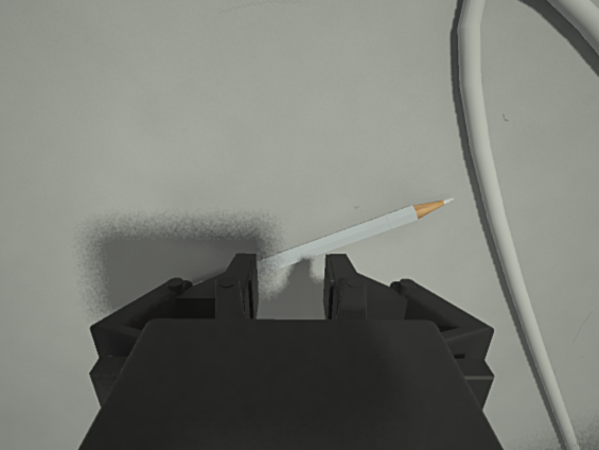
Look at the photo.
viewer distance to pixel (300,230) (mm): 156
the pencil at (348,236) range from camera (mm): 150
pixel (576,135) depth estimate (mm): 142
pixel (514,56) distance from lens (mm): 128
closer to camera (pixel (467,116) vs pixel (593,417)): pixel (467,116)
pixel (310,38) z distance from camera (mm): 123
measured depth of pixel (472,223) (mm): 157
